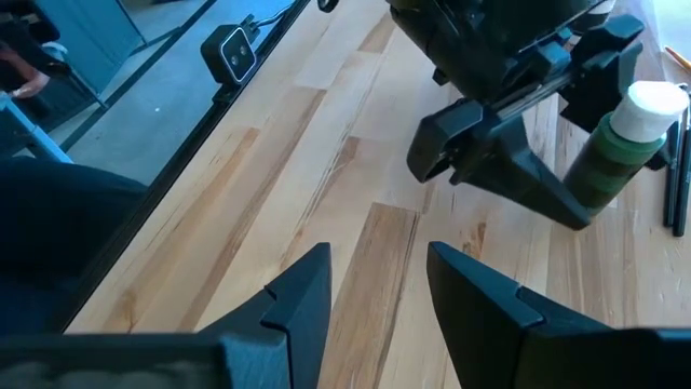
**Which sideways error, right or left from the camera's view, does the gripper have when the green paint bottle @ (627, 139) is the reference?**
left

**Would moving the gripper left in the camera's view bring it closer to the green paint bottle @ (627, 139)?**
no

